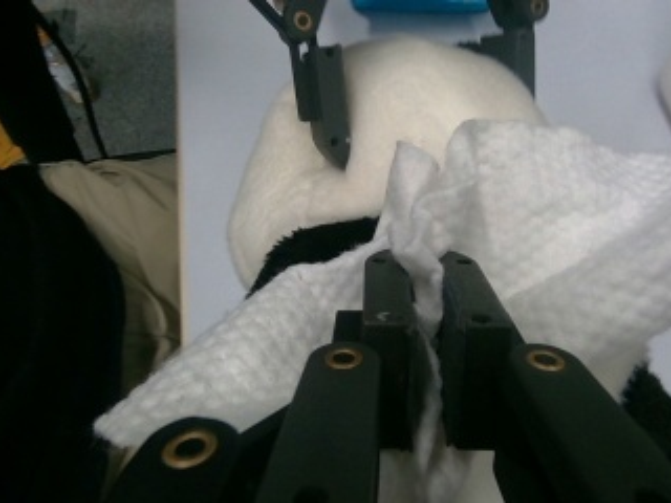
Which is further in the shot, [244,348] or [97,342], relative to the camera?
[97,342]

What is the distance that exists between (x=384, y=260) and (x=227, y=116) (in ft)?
0.77

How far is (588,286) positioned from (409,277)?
0.04 meters

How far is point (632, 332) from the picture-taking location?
0.330 ft

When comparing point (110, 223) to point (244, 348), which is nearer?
point (244, 348)

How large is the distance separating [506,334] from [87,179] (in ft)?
1.35

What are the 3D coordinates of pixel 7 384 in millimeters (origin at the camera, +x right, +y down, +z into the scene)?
(-189, 77, 277)

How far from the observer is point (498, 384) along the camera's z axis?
0.07 m

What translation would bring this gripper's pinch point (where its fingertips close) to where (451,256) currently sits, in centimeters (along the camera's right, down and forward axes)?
(1.1, -0.5, 0.0)

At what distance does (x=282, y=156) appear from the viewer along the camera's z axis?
0.16 metres

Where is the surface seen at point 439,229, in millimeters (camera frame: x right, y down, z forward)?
(27, -6, 117)

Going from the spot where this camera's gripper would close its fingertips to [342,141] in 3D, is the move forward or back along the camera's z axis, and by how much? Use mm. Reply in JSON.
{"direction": "forward", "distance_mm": 32}

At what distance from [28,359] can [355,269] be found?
258mm

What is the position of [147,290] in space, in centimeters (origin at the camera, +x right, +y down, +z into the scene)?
(-15.6, 3.2, 39.3)

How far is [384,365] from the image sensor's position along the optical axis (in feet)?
0.25

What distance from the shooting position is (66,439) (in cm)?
30.3

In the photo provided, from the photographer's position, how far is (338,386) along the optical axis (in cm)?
6.5

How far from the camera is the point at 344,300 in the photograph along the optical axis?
0.390ft

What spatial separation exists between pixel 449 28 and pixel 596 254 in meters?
0.29

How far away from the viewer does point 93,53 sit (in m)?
1.31

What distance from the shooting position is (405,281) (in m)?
0.09

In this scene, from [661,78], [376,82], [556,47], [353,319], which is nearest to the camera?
[353,319]

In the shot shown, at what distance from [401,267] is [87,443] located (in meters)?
0.30

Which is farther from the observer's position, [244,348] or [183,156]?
[183,156]

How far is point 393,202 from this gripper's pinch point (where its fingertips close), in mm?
23

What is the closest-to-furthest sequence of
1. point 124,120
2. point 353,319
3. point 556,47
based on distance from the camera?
point 353,319 → point 556,47 → point 124,120

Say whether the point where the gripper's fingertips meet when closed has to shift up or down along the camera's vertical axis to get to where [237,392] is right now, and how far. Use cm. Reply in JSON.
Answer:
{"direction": "down", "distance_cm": 2.1}
